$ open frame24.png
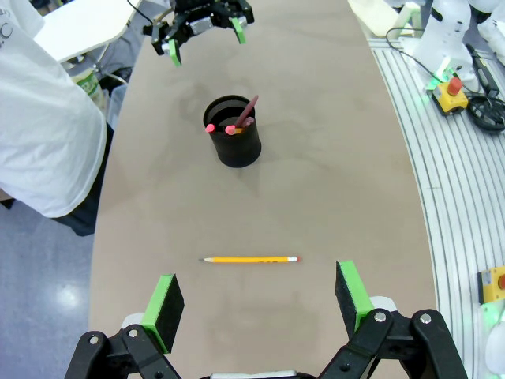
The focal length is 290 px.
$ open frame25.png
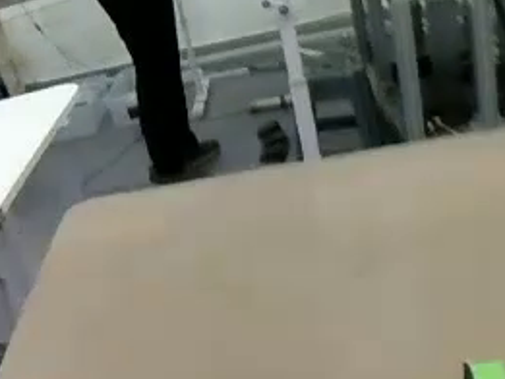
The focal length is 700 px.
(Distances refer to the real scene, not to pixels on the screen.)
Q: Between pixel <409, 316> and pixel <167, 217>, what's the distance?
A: 31.7 cm
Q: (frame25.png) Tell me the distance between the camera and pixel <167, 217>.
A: 76.6 cm
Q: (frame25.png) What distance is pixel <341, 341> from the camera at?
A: 53.9 cm
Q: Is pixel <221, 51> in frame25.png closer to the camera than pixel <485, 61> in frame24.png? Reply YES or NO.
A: NO
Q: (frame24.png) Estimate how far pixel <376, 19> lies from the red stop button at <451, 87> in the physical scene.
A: 55.8 cm
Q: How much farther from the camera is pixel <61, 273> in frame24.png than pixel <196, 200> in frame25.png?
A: 70.3 cm
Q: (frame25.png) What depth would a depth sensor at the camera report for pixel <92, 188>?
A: 301.3 cm
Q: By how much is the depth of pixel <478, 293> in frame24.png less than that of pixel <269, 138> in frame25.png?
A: 259.5 cm
